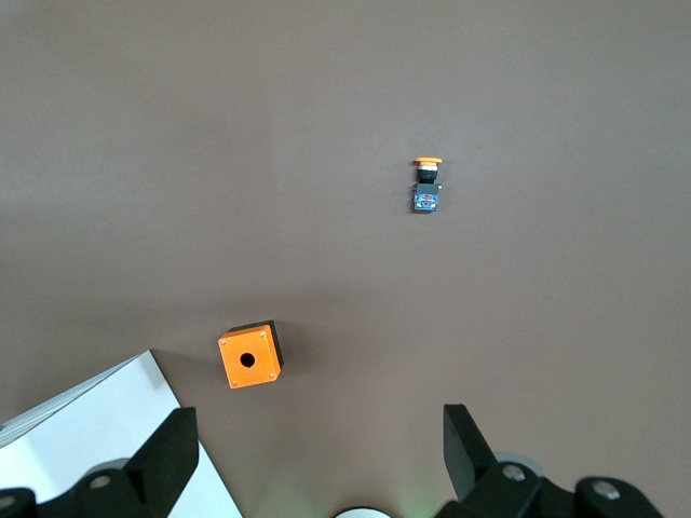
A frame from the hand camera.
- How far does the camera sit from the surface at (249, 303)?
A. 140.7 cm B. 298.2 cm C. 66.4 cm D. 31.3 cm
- C
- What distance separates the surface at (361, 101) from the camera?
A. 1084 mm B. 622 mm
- B
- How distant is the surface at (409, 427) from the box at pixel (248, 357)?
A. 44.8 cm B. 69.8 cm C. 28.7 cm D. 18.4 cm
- C
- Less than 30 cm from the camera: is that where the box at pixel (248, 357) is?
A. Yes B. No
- B
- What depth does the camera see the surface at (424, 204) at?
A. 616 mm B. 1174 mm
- A
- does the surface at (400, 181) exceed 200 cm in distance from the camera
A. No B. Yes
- A
